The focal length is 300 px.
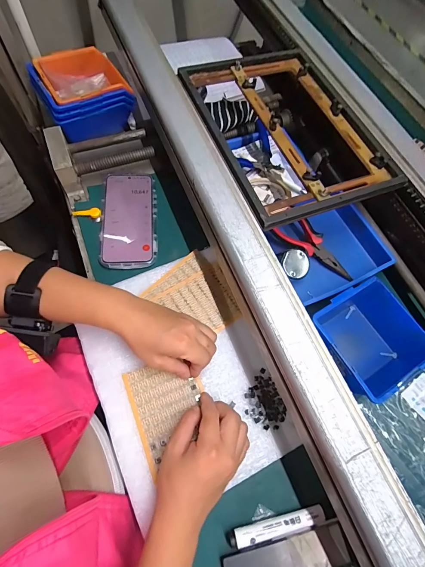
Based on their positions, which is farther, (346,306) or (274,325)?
(346,306)

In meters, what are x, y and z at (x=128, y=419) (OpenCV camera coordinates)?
(-0.097, 0.157, 0.348)

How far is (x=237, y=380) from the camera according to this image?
37.9 cm

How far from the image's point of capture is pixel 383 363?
41.5 cm

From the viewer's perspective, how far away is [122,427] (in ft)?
1.129

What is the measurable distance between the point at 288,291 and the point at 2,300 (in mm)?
305

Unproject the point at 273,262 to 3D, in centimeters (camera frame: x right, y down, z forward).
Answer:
(6.8, -2.4, 33.2)

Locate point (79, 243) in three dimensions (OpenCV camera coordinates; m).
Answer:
(-0.200, -0.061, 0.454)

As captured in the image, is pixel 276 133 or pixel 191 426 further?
pixel 276 133

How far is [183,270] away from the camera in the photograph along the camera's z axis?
0.431m

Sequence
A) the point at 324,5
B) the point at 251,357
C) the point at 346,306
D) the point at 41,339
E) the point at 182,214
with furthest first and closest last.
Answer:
the point at 324,5
the point at 182,214
the point at 346,306
the point at 251,357
the point at 41,339

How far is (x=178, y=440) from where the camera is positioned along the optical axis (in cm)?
30.7

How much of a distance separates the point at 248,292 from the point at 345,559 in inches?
11.84

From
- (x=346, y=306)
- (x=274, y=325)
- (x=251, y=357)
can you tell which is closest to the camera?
(x=274, y=325)

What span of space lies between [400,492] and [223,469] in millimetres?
151

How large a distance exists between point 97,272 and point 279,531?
0.380 meters

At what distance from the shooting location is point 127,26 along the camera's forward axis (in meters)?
0.510

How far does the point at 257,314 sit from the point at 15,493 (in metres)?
0.245

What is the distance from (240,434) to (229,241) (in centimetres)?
20.7

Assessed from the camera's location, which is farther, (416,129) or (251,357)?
(416,129)

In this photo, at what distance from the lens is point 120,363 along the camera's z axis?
0.375 meters

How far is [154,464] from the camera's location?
13.04 inches

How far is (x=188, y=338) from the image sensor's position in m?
0.326
